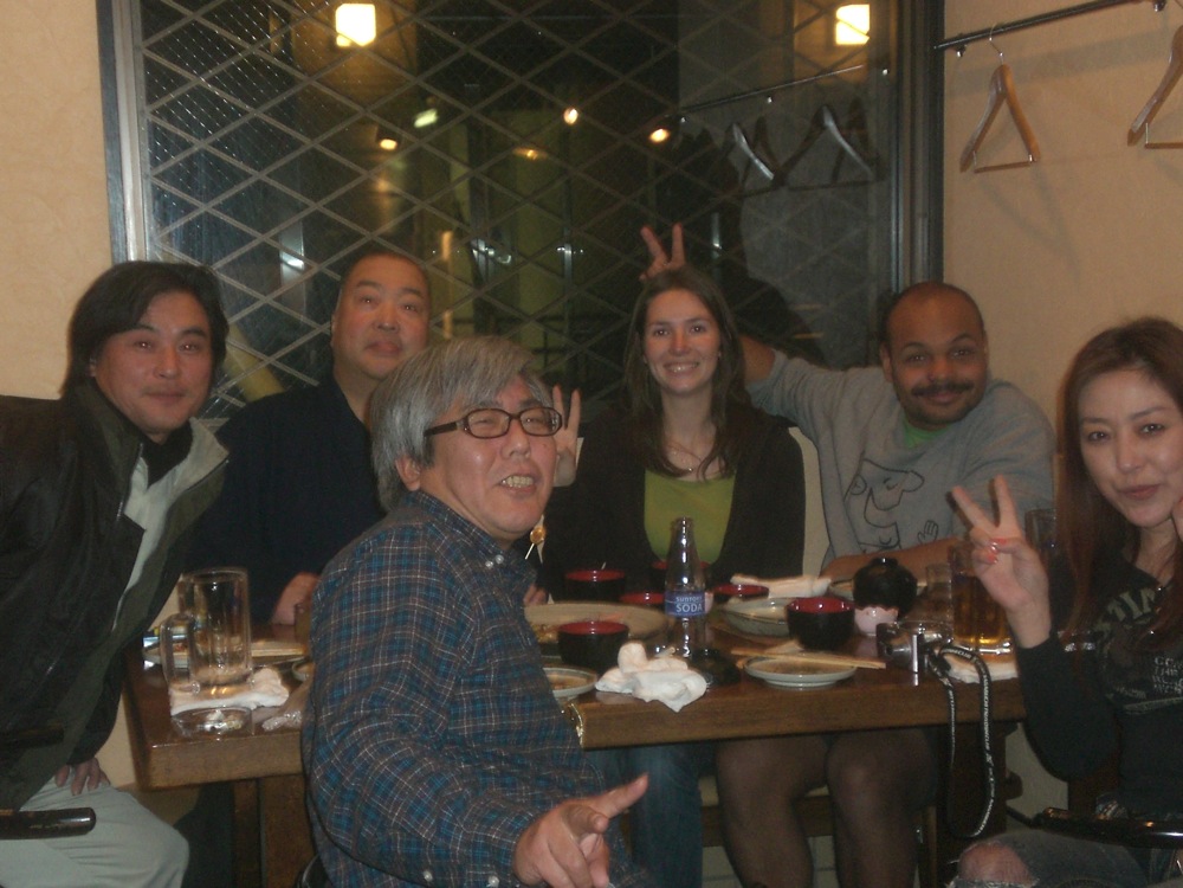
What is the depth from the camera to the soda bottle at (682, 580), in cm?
305.6
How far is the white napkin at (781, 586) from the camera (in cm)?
344.4
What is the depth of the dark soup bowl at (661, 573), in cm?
344.5
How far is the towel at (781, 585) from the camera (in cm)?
344.4
